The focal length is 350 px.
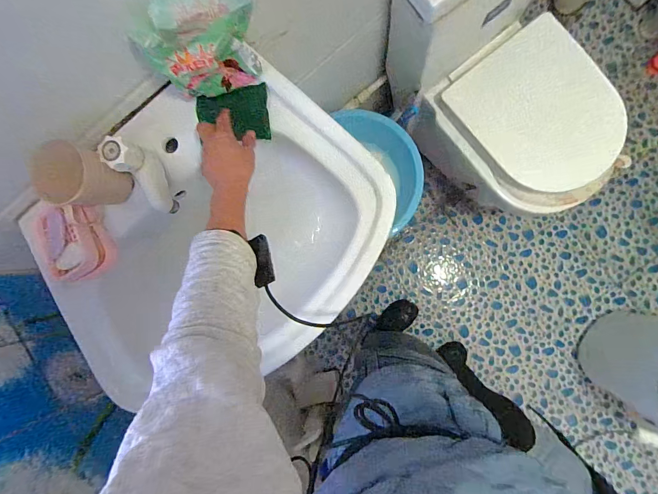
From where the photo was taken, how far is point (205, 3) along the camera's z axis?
0.447 metres

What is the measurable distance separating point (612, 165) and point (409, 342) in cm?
86.6

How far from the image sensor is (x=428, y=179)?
53.51 inches

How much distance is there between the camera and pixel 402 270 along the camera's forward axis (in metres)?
1.397

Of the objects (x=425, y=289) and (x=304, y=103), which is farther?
(x=425, y=289)

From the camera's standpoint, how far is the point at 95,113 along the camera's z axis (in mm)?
523

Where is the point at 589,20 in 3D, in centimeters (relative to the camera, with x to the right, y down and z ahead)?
(101.0, -87.7, 134.1)

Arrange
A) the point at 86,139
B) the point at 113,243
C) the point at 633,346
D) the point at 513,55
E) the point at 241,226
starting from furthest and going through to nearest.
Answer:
the point at 633,346
the point at 513,55
the point at 113,243
the point at 86,139
the point at 241,226

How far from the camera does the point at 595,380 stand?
1298mm

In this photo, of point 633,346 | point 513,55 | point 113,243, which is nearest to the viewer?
point 113,243

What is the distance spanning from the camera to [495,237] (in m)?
1.352

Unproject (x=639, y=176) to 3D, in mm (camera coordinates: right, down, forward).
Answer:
(1177, -268, 1310)

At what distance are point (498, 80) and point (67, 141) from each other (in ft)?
3.226

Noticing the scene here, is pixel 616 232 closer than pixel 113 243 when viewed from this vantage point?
No

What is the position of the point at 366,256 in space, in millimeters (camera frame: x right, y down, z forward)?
(58, 15, 536)

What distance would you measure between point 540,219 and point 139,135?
1365 millimetres

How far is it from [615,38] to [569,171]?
0.853 m

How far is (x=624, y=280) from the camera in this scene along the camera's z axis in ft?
4.224

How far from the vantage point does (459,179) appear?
4.424ft

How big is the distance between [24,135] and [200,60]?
0.242 metres

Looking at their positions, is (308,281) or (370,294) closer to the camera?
(308,281)

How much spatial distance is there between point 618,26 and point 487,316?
1219 millimetres

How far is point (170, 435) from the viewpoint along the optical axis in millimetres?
216
